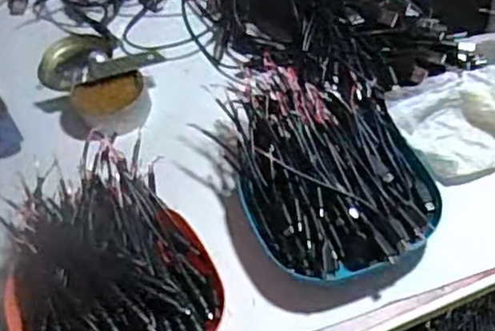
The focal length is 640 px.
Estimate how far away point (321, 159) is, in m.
0.467
